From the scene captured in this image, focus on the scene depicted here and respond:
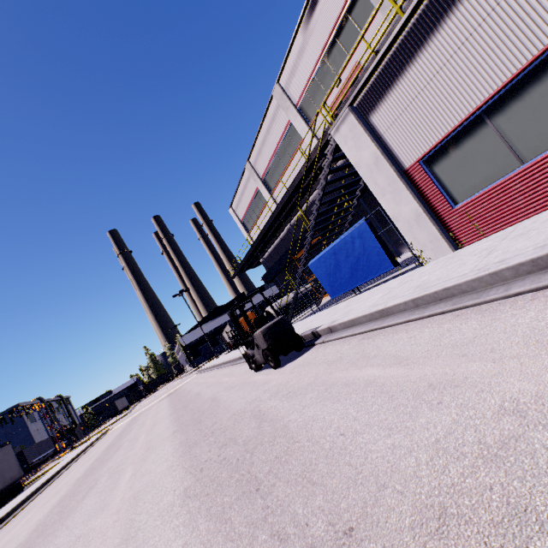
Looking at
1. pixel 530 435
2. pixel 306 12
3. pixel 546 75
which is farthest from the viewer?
pixel 306 12

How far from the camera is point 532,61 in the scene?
4898 millimetres

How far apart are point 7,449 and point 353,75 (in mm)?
34338

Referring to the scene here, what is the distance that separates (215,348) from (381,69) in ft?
223

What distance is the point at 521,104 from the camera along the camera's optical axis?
17.5ft

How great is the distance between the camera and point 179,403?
14.2m

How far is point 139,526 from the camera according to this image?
3.44m

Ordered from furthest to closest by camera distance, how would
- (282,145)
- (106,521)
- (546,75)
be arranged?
(282,145), (546,75), (106,521)

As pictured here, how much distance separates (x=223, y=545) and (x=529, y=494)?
7.15 ft

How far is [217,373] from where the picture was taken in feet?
58.4

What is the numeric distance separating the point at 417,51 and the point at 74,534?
11534 mm

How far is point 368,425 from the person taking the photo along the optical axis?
8.46 ft

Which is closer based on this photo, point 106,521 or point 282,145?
point 106,521

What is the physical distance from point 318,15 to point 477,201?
52.5 feet

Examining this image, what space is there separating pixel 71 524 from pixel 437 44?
481 inches

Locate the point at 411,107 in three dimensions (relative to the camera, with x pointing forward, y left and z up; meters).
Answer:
(6.70, -3.36, 4.07)

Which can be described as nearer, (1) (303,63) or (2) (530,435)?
(2) (530,435)

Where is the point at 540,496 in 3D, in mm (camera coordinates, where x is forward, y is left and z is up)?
(1262, -1228, -1023)

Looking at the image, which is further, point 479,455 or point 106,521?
point 106,521

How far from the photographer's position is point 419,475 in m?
1.74

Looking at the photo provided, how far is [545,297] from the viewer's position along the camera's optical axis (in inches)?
112

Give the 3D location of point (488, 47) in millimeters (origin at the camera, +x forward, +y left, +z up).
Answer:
(5246, -4107, 4336)

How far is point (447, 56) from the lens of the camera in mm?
5777
